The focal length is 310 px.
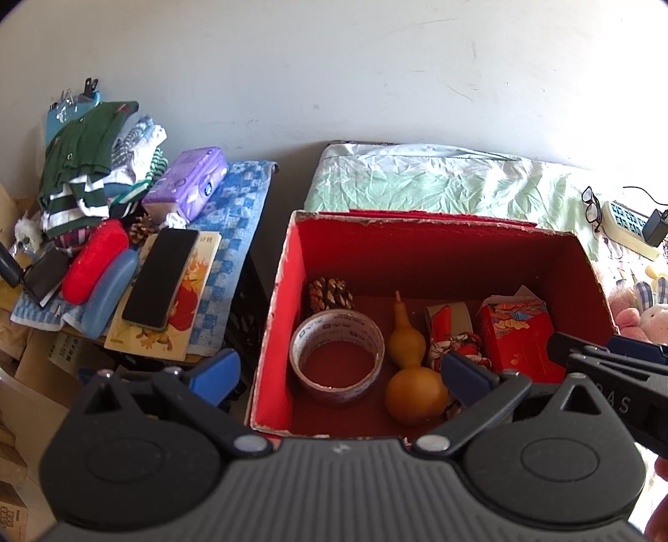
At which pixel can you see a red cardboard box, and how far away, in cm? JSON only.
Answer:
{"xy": [276, 309], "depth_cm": 21.9}

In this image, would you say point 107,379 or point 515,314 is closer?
point 107,379

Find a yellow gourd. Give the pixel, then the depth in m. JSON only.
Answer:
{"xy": [411, 375], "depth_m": 0.258}

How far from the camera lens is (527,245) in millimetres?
282

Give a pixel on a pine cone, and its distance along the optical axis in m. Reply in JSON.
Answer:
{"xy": [330, 290], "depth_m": 0.322}

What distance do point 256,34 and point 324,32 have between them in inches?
5.08

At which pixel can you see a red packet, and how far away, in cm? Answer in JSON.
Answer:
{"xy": [516, 338], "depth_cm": 28.7}

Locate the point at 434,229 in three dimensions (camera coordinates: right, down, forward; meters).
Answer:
(0.083, -0.045, 0.276)

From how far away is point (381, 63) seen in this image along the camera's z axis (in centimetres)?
47.9

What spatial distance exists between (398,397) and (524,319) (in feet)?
0.559

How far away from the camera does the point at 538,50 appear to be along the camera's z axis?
386 mm

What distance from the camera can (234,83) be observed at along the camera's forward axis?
1.716 feet

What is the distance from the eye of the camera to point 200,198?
0.492m

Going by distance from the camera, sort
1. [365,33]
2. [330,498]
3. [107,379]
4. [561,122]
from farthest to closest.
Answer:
1. [561,122]
2. [365,33]
3. [107,379]
4. [330,498]

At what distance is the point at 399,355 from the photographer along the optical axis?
0.963 ft

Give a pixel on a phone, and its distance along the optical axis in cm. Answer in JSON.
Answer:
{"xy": [161, 279], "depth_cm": 38.7}

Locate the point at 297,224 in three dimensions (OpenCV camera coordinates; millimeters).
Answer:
(-43, -49, 278)

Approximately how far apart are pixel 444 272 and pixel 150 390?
30.1 centimetres

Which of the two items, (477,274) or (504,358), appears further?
(477,274)

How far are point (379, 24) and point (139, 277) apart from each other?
57.9 centimetres

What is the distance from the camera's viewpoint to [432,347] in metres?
0.298

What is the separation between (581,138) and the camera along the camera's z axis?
507 millimetres
